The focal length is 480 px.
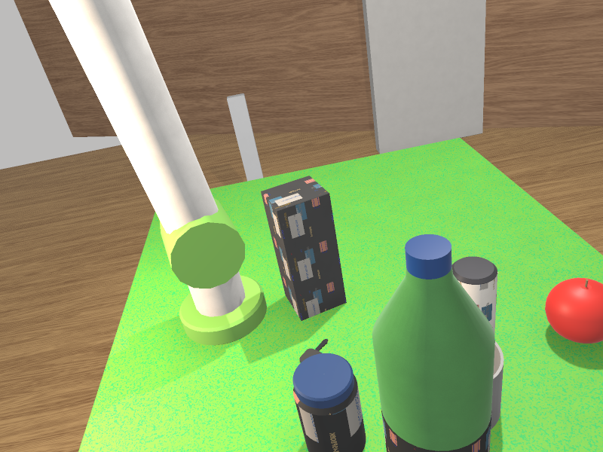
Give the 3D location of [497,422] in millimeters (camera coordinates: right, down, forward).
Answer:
(221, 222, 539)

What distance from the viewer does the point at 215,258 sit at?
0.661m

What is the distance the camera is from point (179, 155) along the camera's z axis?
23.76 inches

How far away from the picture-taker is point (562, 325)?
59.2 centimetres

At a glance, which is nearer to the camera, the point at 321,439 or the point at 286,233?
the point at 321,439

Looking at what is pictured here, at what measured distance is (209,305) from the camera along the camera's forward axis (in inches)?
28.23

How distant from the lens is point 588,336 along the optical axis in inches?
22.78

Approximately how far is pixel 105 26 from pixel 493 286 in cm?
51.9

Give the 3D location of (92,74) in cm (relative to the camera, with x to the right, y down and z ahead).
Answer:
(-23.6, -17.1, 54.1)

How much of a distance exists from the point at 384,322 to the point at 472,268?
261mm

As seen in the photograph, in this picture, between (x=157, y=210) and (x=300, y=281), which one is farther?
(x=300, y=281)

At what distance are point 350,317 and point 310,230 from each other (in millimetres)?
157

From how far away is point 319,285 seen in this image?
721mm

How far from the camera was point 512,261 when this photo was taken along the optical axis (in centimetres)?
77.5

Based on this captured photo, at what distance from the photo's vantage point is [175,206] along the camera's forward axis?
62.7 cm

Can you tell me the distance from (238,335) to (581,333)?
0.457 metres

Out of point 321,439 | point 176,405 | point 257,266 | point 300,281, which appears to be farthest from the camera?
point 257,266

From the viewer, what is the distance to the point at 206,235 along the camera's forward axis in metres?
0.641

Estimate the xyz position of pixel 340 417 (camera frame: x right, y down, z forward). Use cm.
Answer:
(3.9, 19.3, 48.1)

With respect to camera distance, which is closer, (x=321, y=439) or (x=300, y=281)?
(x=321, y=439)

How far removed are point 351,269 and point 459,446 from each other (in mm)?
483

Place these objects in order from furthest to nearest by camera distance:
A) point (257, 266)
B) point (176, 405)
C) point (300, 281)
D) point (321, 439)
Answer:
point (257, 266) > point (300, 281) > point (176, 405) > point (321, 439)

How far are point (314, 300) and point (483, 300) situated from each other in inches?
10.14
